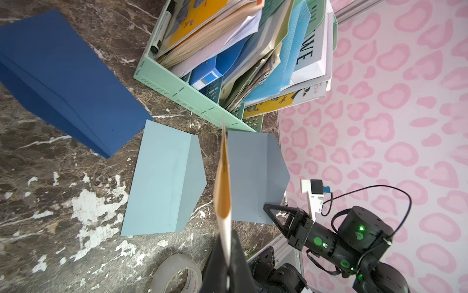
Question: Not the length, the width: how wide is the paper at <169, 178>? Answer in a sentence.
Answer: The paper at <169, 178> is roughly 6.4 inches across.

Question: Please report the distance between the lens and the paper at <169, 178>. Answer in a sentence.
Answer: Looking through the camera, the paper at <169, 178> is about 14.9 inches away.

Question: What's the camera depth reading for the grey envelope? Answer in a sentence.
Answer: The distance between the camera and the grey envelope comes out to 17.0 inches.

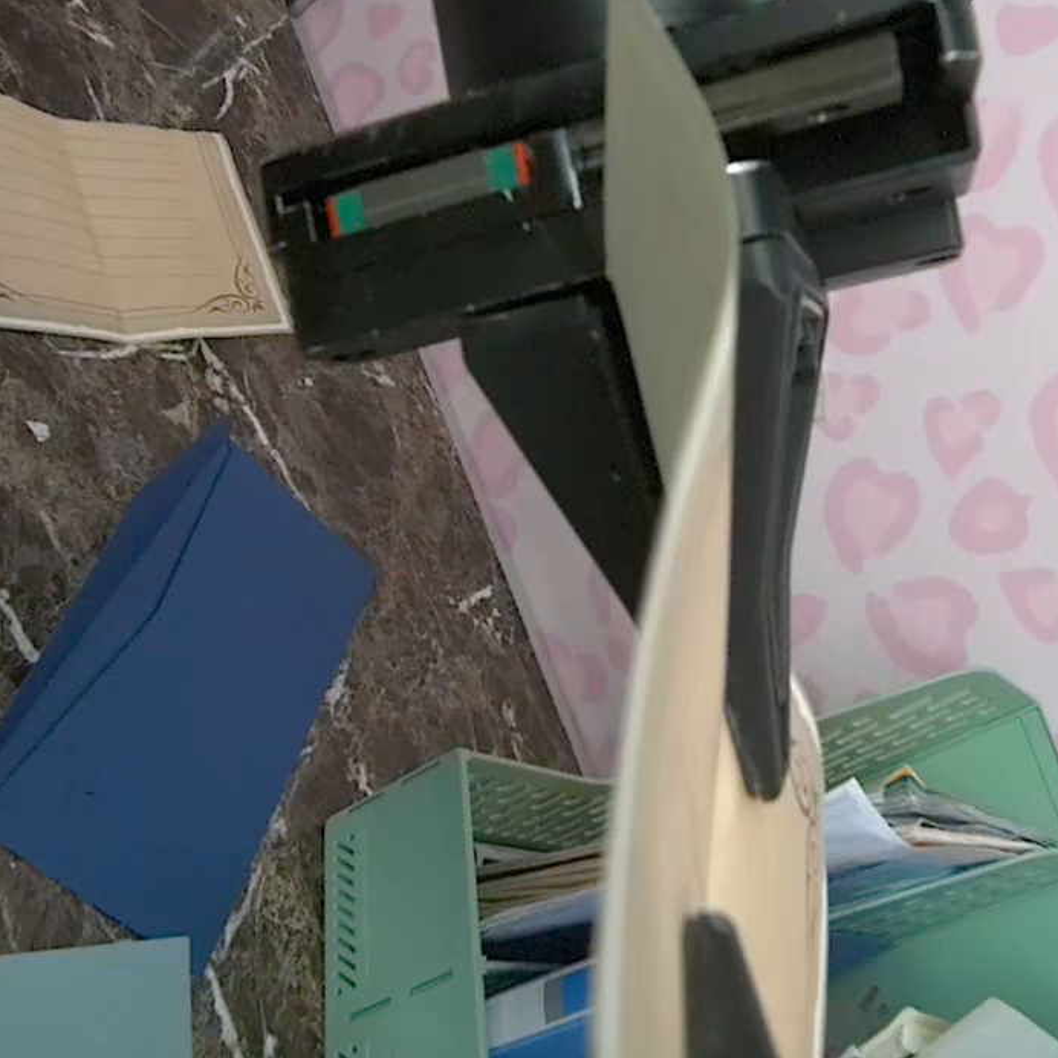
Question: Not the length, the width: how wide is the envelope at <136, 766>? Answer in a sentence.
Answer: The envelope at <136, 766> is roughly 4.8 inches across.

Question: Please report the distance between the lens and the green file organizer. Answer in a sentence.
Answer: Looking through the camera, the green file organizer is about 20.9 inches away.

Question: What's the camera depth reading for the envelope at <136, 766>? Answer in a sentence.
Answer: The distance between the camera and the envelope at <136, 766> comes out to 16.6 inches.

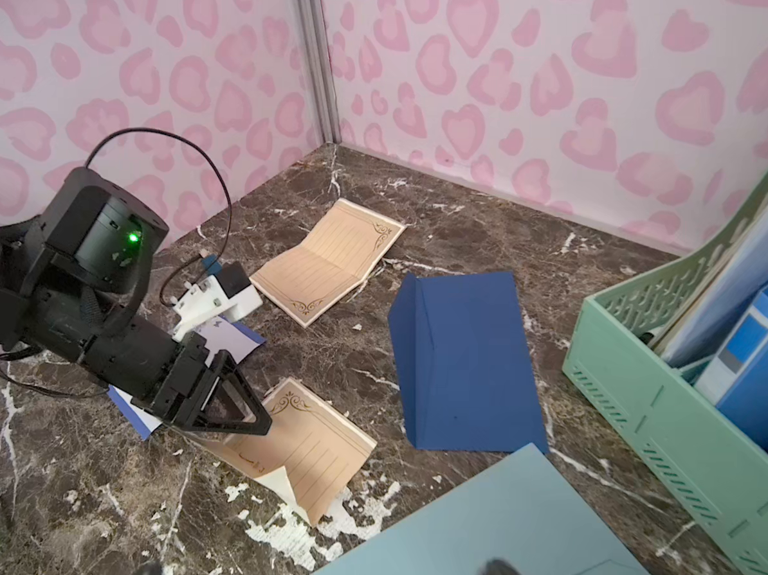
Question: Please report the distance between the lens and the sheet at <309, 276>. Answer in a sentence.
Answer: Looking through the camera, the sheet at <309, 276> is about 22.6 inches away.

